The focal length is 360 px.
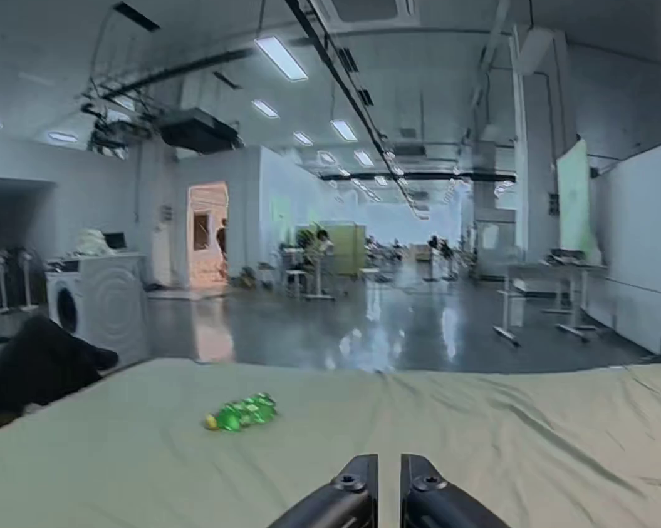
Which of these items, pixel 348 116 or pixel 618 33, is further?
pixel 348 116

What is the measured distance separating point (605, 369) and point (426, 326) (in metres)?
2.935

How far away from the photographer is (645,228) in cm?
227.2

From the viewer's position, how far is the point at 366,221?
7704 millimetres

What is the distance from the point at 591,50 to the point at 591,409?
7795mm

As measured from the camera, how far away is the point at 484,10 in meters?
4.646

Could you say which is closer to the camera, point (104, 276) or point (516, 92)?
point (104, 276)

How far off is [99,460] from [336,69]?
6.350 m

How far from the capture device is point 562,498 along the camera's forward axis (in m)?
0.379

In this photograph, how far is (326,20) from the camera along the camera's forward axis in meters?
3.291

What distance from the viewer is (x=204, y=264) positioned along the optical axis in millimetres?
7734

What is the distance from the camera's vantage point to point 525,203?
211.88 inches

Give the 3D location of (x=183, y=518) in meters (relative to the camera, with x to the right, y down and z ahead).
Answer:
(-0.234, 0.361, 0.412)

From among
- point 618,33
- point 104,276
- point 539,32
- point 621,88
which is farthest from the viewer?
point 621,88

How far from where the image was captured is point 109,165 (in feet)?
22.426

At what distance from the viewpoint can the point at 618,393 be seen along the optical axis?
2.254 feet

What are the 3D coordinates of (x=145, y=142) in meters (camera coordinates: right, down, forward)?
(-4.184, -2.754, 7.146)

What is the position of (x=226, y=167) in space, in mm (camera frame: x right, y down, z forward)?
(-2294, -2117, 7512)

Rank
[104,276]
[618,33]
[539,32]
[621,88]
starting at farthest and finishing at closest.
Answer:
[621,88]
[618,33]
[539,32]
[104,276]

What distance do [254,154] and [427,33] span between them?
13.874 feet

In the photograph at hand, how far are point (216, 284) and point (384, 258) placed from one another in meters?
3.625

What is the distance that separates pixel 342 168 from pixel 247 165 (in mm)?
2161

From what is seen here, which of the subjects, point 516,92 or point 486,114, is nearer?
point 516,92
